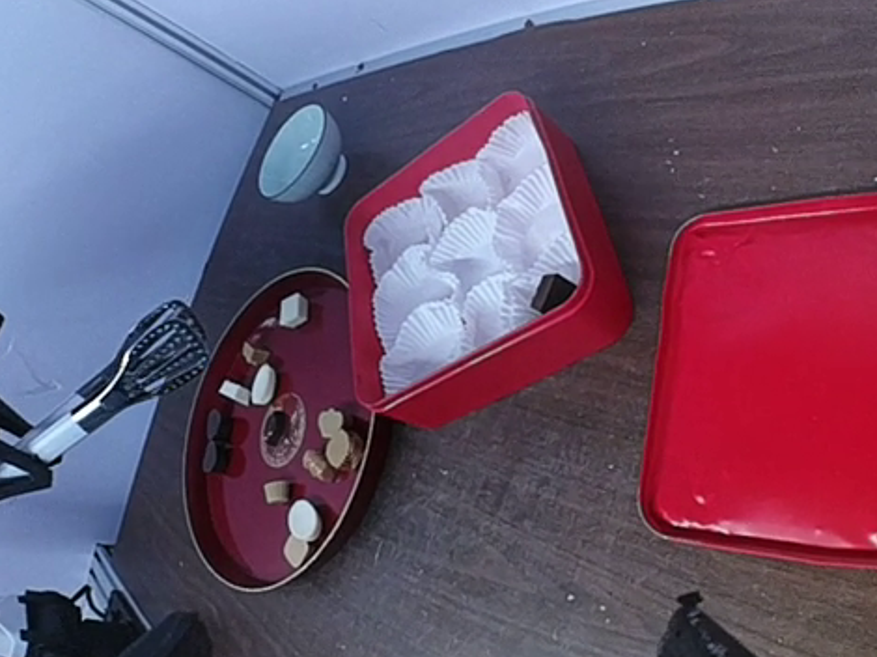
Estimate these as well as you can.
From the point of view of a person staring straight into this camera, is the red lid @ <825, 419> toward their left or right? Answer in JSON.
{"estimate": "left"}
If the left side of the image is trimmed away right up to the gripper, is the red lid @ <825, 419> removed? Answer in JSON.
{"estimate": "no"}
